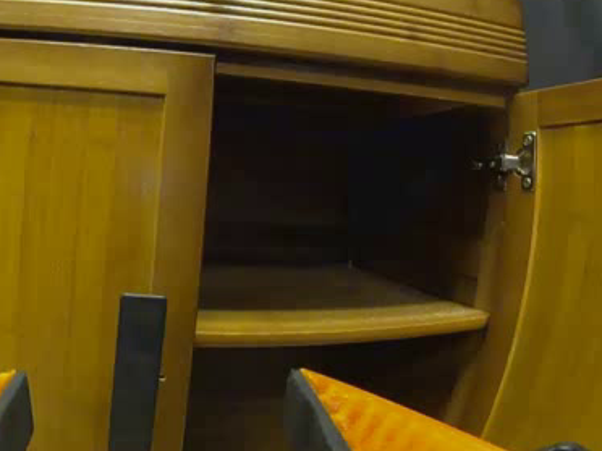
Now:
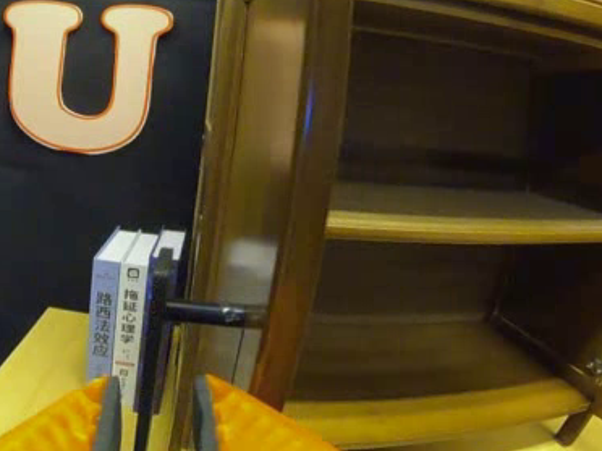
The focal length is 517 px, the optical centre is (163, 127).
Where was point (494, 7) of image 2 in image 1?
[165, 45]
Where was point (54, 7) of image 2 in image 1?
out of view
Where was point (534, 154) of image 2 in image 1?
[352, 219]
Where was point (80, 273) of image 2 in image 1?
out of view
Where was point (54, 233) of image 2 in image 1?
out of view
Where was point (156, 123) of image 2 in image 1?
out of view
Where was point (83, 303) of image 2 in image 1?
out of view
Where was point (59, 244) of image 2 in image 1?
out of view
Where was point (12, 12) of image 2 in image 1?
out of view
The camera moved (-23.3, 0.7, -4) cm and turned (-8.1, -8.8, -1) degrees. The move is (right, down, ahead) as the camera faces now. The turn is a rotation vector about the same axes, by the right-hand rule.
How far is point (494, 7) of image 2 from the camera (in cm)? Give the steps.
In image 1: (165, 45)
Lens distortion: too large to triangulate
Depth ≈ 36.8 cm
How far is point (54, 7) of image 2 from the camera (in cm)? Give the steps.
In image 1: out of view, so can't triangulate
Depth ≈ 91.6 cm
